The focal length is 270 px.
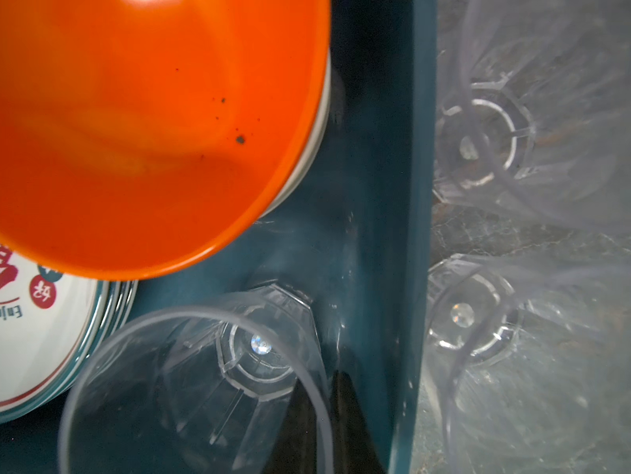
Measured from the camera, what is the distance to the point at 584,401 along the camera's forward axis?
0.154m

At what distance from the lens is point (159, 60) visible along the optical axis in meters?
0.092

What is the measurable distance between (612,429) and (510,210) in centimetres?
13.5

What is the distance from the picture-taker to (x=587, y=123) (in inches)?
5.67

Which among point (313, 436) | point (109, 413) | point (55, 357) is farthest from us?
point (55, 357)

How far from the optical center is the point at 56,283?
0.153 meters

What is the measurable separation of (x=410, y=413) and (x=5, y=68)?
161 millimetres

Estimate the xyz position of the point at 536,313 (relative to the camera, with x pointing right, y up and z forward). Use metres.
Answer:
(0.131, -0.042, 0.154)

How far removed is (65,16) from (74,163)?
40mm

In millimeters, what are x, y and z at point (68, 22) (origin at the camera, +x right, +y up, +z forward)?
(-74, 60, 81)

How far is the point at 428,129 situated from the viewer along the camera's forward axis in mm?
87

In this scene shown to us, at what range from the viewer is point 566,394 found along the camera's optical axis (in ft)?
0.508

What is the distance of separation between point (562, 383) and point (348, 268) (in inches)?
5.59

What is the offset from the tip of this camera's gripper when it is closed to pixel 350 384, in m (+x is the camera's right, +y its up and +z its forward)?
(0.010, 0.005, -0.009)

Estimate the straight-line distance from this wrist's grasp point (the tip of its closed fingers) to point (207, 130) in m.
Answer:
0.100

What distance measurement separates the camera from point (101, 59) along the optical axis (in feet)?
0.285

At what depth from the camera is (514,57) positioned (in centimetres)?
14.6

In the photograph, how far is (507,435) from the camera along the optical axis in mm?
160

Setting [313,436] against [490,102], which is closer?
[313,436]

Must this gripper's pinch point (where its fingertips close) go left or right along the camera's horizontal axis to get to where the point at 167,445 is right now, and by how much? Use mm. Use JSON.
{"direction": "left", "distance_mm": 61}

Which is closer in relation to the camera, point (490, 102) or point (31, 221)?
point (31, 221)

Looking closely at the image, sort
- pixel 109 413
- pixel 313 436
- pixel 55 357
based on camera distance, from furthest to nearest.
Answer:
1. pixel 55 357
2. pixel 109 413
3. pixel 313 436

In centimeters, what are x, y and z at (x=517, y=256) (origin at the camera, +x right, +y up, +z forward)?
(11.8, -1.1, 15.3)

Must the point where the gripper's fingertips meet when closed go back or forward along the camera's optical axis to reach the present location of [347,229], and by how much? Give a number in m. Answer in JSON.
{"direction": "forward", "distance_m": 0.062}

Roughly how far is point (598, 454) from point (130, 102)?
0.957ft

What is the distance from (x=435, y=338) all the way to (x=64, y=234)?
0.177 meters

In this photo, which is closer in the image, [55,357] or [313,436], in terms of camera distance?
[313,436]
